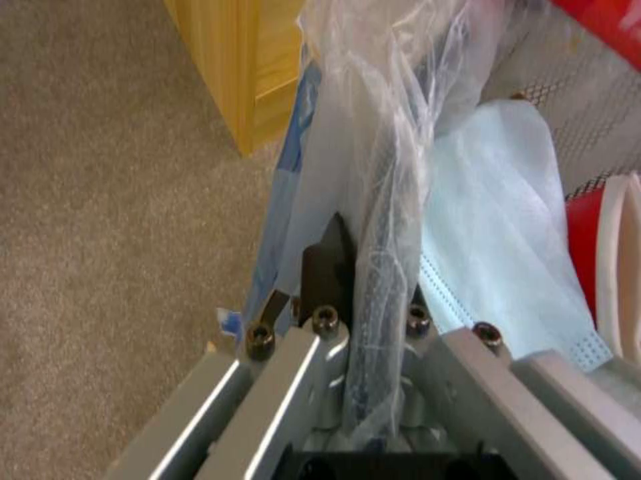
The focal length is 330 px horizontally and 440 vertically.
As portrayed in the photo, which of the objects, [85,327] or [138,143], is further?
[138,143]

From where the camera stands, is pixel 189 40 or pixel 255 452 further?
pixel 189 40

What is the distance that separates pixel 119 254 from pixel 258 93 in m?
0.233

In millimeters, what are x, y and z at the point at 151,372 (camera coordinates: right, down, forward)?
(-192, 112, 372)

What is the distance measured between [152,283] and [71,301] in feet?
0.286

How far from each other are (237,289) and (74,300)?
18.5 centimetres

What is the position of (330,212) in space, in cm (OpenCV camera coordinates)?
(0.5, -1.0, 14.1)

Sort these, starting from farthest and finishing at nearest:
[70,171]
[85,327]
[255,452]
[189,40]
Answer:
[189,40] > [70,171] > [85,327] > [255,452]

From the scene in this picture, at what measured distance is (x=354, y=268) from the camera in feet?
0.382

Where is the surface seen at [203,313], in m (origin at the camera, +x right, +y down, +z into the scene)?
(-0.144, 0.066, 0.404)

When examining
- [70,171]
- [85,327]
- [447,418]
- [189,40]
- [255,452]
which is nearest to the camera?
[255,452]

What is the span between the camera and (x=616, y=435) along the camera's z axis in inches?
2.57

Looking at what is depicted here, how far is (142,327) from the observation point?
38.4 centimetres

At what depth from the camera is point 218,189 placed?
0.460 meters

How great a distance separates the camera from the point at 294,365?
82mm

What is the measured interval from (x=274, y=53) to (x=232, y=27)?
8.4 centimetres

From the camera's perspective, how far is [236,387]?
8.5 centimetres

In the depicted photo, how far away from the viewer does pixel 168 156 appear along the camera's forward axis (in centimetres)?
45.9

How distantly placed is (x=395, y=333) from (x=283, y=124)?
42.7 centimetres

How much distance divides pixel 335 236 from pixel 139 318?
0.346 m

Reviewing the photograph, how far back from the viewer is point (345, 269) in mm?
117

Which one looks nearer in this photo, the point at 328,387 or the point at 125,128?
the point at 328,387

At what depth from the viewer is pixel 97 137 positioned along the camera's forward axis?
1.454 feet
